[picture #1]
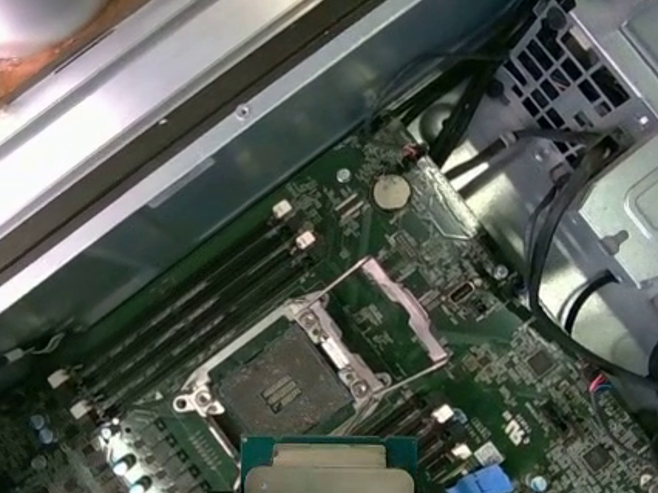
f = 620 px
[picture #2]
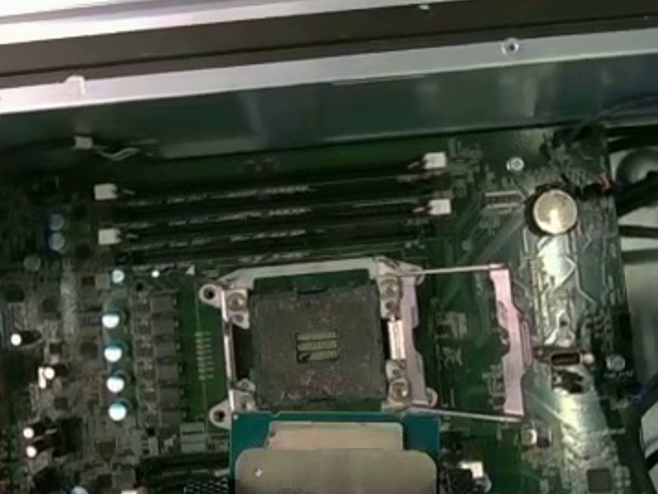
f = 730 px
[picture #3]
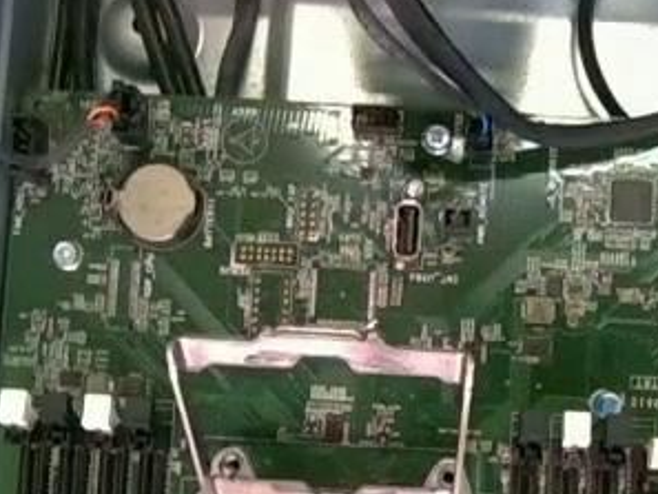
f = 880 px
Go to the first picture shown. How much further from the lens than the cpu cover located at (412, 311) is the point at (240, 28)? about 88 mm
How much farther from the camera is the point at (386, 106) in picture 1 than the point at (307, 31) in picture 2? 170 mm
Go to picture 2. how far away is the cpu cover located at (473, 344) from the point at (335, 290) about 67 mm
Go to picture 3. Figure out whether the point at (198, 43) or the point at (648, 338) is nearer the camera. the point at (648, 338)
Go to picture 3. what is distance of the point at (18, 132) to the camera about 235 mm
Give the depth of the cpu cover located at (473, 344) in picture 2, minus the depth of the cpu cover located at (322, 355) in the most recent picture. 111 mm
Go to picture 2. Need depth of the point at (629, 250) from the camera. about 357 mm
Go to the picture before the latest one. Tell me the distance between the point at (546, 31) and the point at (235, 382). about 207 mm
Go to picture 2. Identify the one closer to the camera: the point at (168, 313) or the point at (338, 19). the point at (338, 19)
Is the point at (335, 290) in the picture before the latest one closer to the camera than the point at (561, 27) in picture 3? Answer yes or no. no
